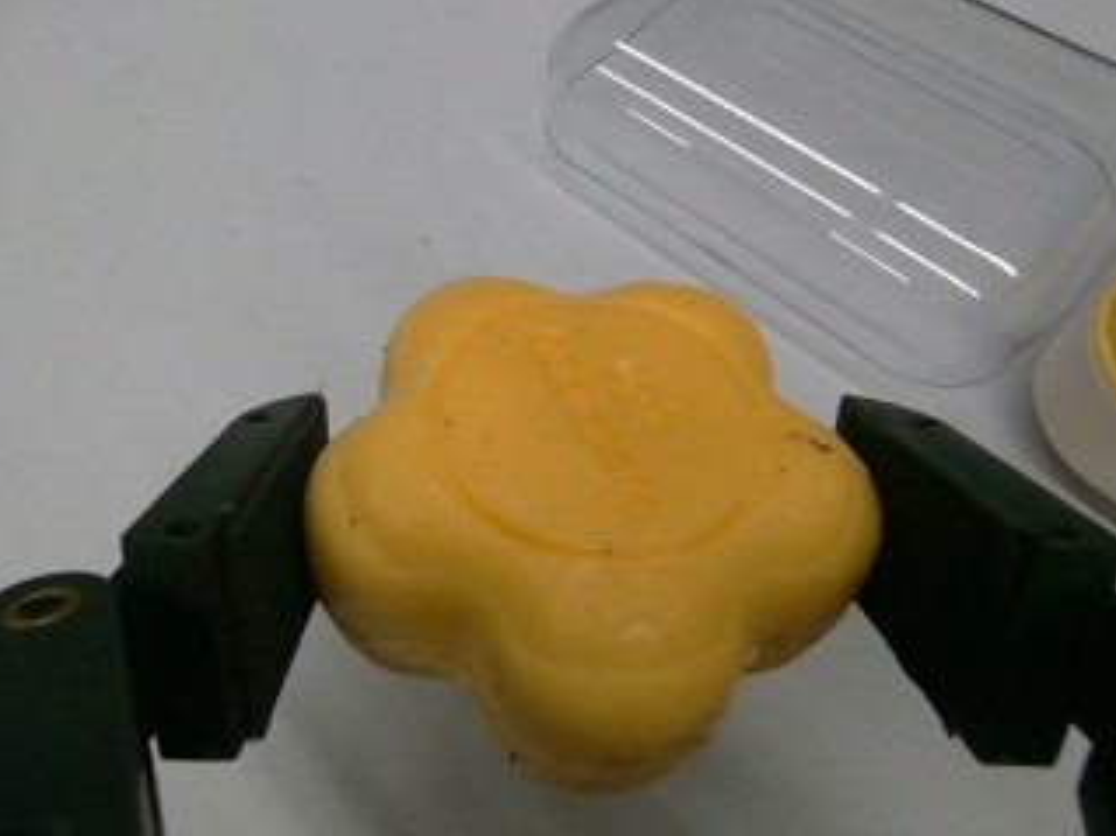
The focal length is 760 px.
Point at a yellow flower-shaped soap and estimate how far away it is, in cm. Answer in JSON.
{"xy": [592, 526], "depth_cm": 6.9}
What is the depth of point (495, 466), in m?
0.072
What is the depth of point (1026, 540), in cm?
6.6
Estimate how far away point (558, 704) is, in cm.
6.4
